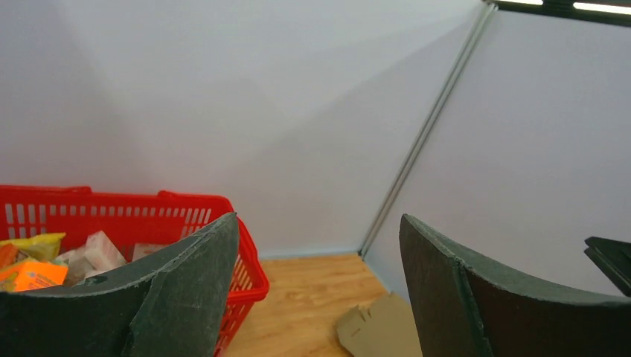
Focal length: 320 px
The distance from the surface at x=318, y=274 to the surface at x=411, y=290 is 96.8cm.
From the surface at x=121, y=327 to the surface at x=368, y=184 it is 108.3cm.
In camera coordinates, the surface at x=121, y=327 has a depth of 6.1cm.
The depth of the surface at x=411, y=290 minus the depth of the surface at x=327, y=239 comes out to -104.0cm.
